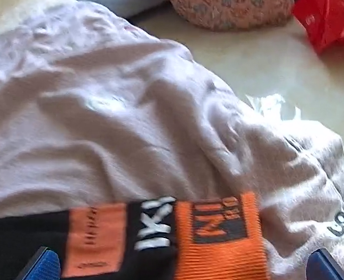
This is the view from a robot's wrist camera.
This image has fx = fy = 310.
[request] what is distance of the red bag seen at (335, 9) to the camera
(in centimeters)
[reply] Depth: 91.8 centimeters.
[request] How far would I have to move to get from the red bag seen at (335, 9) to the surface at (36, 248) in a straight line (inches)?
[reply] About 45.0 inches.
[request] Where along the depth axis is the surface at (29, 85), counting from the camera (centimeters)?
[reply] Looks like 30.5 centimeters.
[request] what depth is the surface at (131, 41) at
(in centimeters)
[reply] About 31.4 centimeters.
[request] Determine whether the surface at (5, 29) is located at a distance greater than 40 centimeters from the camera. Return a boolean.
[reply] True
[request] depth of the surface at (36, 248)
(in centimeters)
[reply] Roughly 18.4 centimeters.
